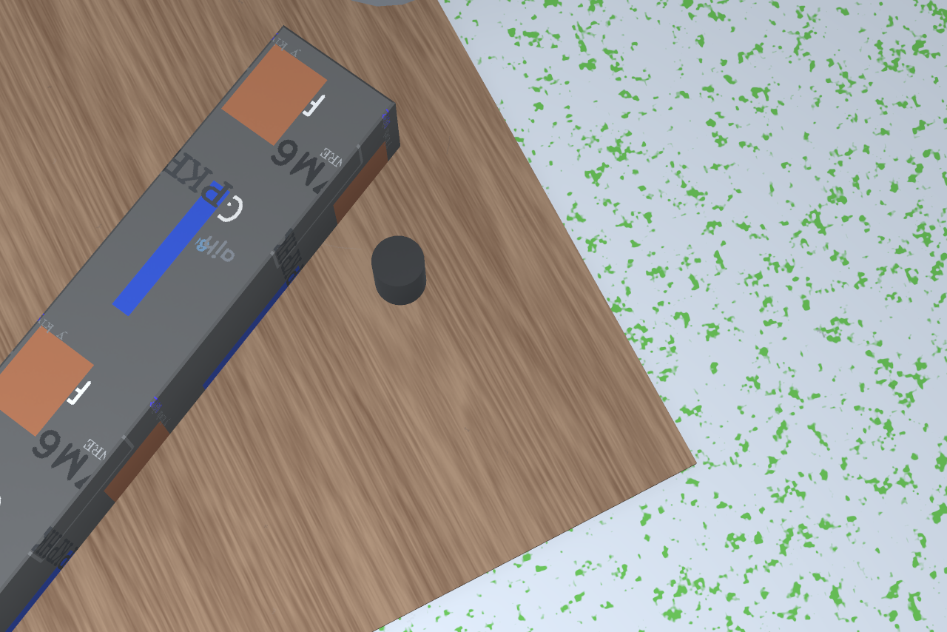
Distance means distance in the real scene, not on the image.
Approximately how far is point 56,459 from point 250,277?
7.9cm

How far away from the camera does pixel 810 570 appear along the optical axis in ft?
1.933

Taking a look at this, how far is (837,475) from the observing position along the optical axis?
0.597 meters

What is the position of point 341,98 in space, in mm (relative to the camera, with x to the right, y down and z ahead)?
(-41, -67, 589)

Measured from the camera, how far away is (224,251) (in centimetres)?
57.6

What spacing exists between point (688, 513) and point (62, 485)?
192 mm

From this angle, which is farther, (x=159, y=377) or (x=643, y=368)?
(x=643, y=368)

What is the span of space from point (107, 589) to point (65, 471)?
0.049m

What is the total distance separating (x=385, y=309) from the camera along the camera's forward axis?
61.1 centimetres

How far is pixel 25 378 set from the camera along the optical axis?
56.5 centimetres

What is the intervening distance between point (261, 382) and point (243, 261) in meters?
0.048

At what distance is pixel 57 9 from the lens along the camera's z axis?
2.101ft

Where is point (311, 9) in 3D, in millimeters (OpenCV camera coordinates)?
(-55, -103, 640)

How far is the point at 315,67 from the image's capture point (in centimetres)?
59.2

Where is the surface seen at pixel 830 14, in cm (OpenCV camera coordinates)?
(12.1, -10.2, 64.1)

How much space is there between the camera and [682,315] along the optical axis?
2.008ft

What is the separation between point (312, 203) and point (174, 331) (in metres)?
0.057

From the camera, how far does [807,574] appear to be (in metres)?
0.589

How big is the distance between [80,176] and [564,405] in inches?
6.93

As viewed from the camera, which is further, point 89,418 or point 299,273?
point 299,273
